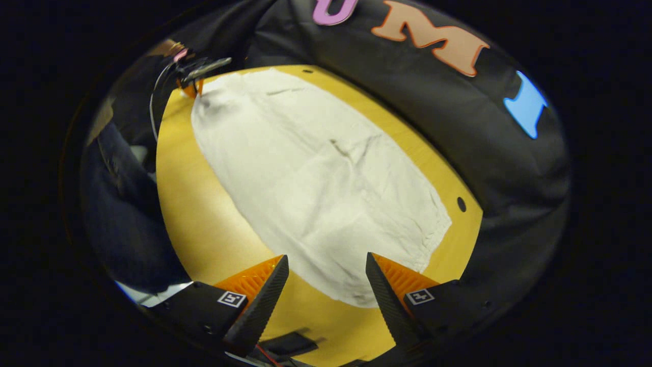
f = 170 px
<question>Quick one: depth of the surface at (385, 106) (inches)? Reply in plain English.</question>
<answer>The z-distance from the camera to the surface at (385, 106) is 20.7 inches.</answer>
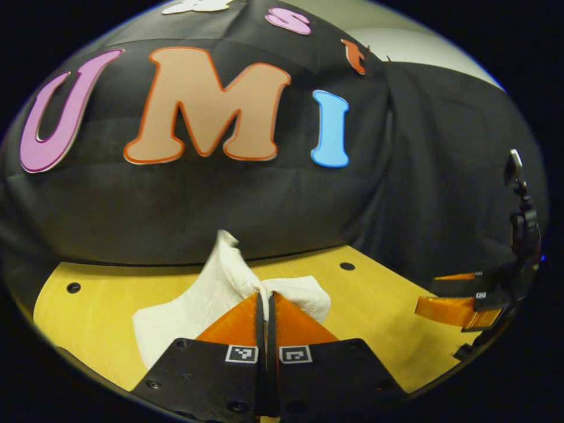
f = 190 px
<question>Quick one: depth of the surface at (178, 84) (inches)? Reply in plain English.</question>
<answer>The z-distance from the camera to the surface at (178, 84) is 8.9 inches.</answer>
